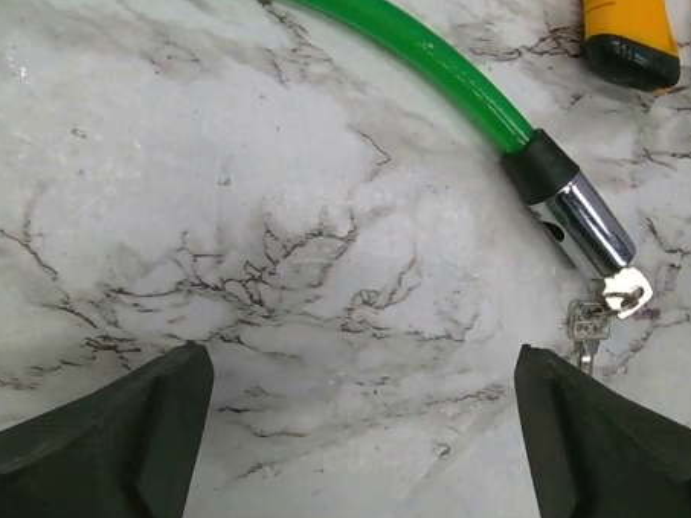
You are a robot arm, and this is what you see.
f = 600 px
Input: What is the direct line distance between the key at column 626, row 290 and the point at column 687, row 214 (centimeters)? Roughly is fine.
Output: 5
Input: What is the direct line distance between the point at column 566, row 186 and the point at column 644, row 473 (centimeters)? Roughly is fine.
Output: 14
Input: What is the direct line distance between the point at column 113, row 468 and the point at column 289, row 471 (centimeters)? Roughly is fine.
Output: 10
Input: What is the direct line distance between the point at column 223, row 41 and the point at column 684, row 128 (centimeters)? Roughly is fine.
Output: 19
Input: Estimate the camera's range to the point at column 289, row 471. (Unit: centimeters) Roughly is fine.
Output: 19
